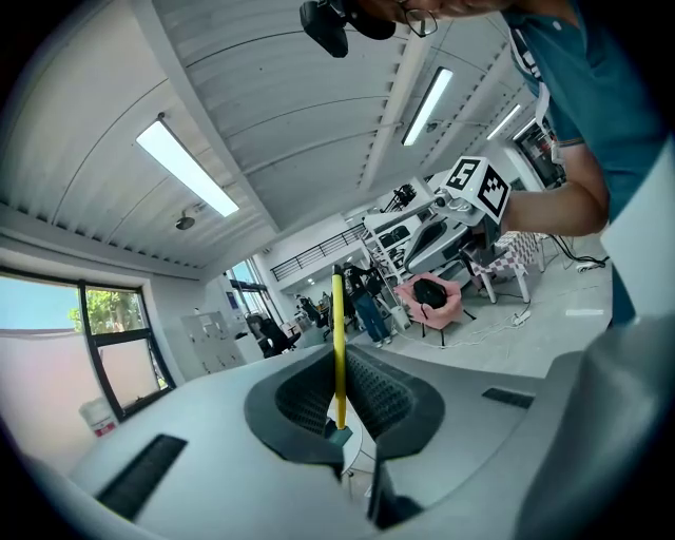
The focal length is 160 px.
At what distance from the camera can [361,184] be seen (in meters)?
3.42

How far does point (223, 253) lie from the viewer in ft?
10.03

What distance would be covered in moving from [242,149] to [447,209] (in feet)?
6.75

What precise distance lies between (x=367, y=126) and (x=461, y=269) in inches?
163.82

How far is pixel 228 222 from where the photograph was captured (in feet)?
7.61

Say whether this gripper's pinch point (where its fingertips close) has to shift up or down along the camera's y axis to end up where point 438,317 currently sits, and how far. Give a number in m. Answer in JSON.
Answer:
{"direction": "down", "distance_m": 0.617}

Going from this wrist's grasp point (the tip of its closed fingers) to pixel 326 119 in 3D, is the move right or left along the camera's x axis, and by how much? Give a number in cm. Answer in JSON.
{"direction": "left", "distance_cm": 13.4}

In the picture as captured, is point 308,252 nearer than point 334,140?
No

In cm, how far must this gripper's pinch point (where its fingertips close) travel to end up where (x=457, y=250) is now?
20.1

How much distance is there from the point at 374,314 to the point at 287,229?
8.096 ft

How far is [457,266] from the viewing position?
383.6 centimetres

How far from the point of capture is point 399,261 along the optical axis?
9.626ft

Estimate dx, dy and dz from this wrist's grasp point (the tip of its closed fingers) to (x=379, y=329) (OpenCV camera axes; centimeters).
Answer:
(81.4, 115.8, 281.6)

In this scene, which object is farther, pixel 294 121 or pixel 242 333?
pixel 242 333

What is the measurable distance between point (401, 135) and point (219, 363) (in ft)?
16.01

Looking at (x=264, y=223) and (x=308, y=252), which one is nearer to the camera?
(x=264, y=223)

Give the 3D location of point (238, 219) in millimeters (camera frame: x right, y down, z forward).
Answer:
(-1679, -816, 2433)

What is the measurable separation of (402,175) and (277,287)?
5.46 meters

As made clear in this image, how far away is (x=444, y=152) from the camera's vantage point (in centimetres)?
328.3

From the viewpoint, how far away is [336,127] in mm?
1702

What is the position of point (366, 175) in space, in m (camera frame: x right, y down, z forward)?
(0.630, -1.950, 3.085)

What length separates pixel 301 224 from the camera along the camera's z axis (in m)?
3.26

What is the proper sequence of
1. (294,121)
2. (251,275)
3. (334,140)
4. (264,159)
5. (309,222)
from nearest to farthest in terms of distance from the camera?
(294,121) → (264,159) → (334,140) → (309,222) → (251,275)

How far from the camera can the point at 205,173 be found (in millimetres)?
1016

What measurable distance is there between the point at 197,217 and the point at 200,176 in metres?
1.14

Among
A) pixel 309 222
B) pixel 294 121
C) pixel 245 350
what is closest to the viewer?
pixel 294 121

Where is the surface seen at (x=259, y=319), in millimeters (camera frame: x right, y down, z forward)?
(-2315, 1564, 4422)
